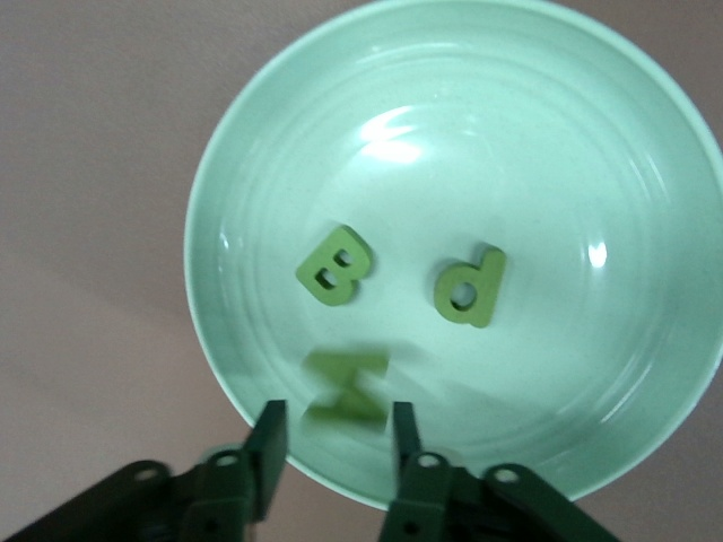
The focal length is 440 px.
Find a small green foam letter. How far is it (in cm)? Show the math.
Position in the image: (340, 262)
Edges: (312, 294), (364, 242)
Size in pixels = sqrt((364 - 312)^2 + (294 - 242)^2) = 74 px
Physical size ≈ 3.2 cm
Depth = focal length * physical size / size in pixels = 440 * 3.2 / 74 = 19.0 cm
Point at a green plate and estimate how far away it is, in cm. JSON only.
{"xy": [470, 132], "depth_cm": 16.6}
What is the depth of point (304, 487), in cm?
22.8
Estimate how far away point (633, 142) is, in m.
0.148
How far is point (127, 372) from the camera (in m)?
0.232
